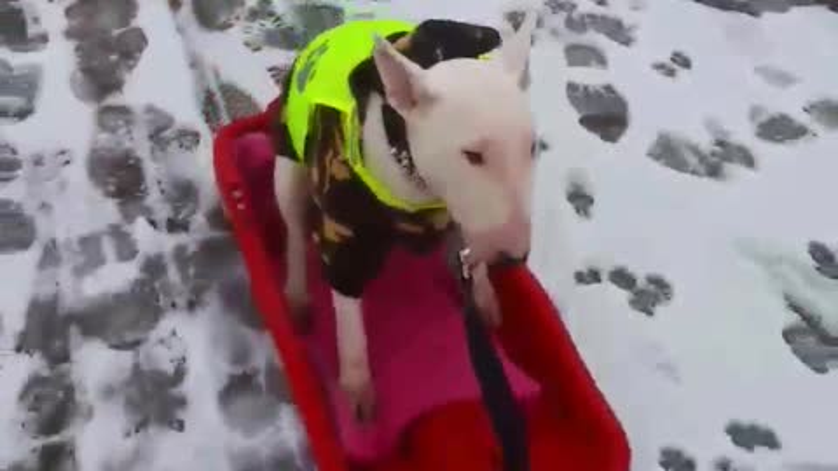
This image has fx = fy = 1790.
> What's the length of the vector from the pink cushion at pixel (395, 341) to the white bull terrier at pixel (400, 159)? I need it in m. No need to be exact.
0.46 m.
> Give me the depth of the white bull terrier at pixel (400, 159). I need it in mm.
2422 mm.
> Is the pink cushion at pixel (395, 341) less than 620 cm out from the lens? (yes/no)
Yes.
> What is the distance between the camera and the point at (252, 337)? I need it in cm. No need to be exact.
285 cm.
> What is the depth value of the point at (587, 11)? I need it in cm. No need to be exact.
363 cm.
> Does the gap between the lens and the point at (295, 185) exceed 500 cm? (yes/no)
No.
